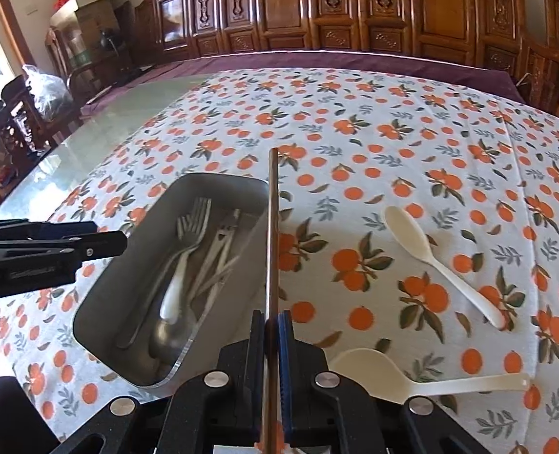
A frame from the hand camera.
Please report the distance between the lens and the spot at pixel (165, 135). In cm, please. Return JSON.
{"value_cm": 52.6}
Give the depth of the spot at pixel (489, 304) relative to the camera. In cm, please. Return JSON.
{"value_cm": 20.5}
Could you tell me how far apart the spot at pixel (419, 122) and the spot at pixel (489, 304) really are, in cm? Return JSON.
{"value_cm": 31.5}
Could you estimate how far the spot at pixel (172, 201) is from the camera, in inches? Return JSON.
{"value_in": 12.2}
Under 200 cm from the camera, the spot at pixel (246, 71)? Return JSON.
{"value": true}
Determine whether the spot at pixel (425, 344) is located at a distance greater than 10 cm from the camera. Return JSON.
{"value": true}
